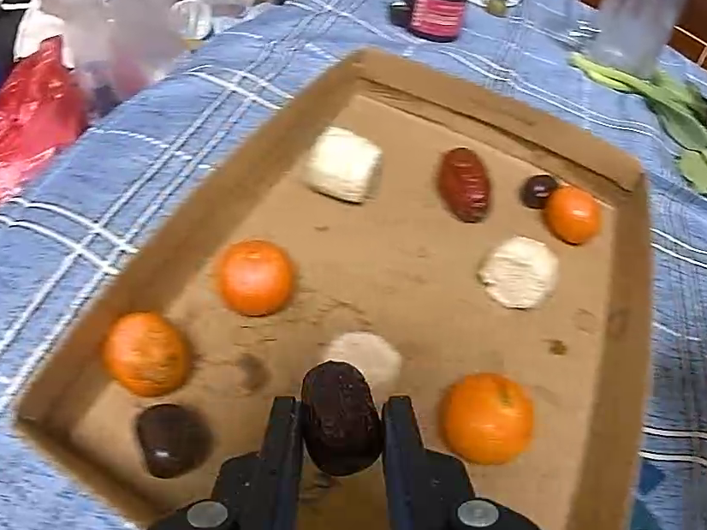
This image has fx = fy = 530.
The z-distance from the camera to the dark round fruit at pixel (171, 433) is 17 cm.
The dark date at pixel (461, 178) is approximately 3 cm in width.
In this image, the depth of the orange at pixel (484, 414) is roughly 18 cm.
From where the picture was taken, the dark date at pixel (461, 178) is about 27 cm away.
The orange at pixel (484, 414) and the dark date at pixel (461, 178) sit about 14 cm from each other.
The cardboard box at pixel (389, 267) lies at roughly 25 cm from the camera.
